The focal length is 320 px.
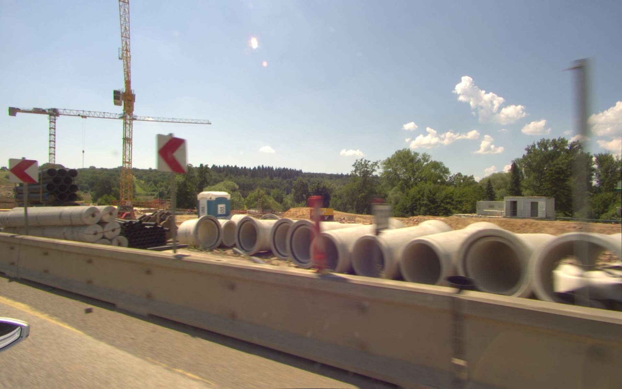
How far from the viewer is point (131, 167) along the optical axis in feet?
255

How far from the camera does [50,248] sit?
18.6 feet

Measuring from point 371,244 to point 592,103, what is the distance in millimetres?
5989

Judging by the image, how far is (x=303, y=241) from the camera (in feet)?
31.9

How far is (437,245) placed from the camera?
20.7 ft

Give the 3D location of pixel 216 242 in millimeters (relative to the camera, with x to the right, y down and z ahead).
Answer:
(-3789, 1621, 12644)

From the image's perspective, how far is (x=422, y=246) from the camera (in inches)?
279

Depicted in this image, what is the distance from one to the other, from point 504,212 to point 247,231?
45.2 metres

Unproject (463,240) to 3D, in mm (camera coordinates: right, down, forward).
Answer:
(3277, 837, 6869)

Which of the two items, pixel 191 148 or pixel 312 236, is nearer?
pixel 191 148

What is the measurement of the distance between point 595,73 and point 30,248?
8.44m

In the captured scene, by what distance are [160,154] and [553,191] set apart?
279 feet

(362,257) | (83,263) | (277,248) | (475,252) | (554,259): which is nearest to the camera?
(554,259)

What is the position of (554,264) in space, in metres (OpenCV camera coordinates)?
(3.46, 0.87, 4.52)

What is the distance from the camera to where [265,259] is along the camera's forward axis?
34.0ft

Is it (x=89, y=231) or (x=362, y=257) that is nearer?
(x=362, y=257)

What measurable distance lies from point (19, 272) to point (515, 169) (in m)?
93.3

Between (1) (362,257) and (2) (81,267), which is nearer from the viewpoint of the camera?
(2) (81,267)

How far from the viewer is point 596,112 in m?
2.20

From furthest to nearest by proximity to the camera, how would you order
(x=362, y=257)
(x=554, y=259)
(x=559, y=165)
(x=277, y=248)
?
(x=559, y=165)
(x=277, y=248)
(x=362, y=257)
(x=554, y=259)

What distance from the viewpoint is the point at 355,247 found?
7527mm

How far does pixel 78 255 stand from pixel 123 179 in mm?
83989

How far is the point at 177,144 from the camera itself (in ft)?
15.2
